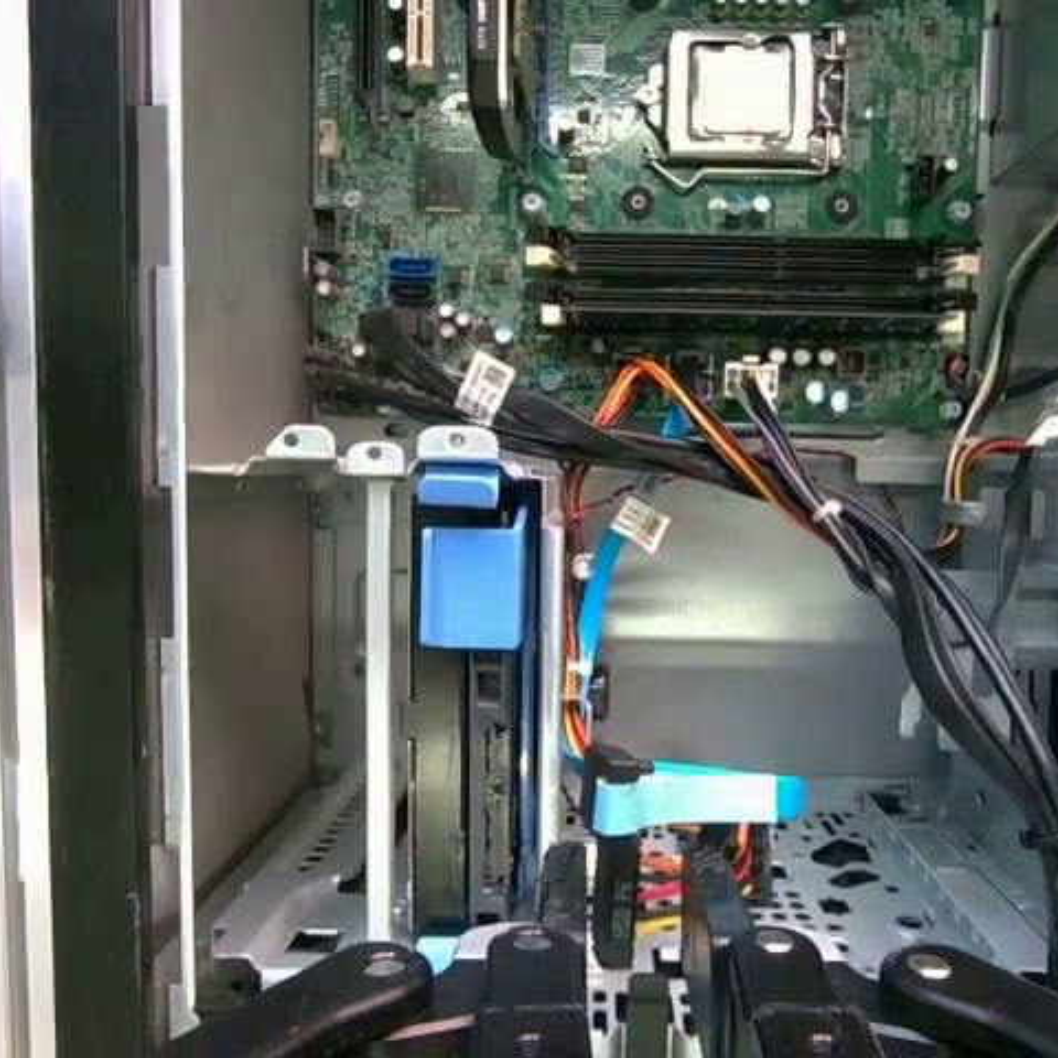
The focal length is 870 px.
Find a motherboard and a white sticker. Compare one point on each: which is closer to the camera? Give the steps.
Motherboard: at (724, 188), depth: about 31.9 cm
White sticker: at (488, 380), depth: about 25.4 cm
Depths: 25.4 < 31.9
Closer: white sticker
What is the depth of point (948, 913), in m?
0.254
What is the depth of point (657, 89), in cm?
31.7
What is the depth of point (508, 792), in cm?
20.2
